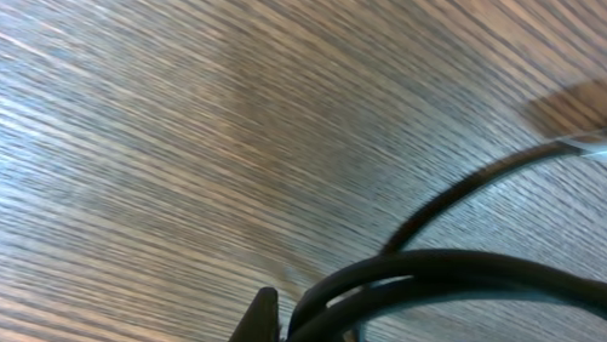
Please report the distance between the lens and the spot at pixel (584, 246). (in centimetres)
Its depth is about 13.9 cm.
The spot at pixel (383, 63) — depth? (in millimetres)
The spot at pixel (383, 63) sits about 99 mm away.
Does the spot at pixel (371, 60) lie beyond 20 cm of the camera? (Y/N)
N
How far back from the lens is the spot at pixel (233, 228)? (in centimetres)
About 11.0 cm.
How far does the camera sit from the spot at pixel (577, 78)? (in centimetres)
Looks like 11.1 cm.
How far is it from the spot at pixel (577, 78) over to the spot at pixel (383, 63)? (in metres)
I'd say 0.058 m.
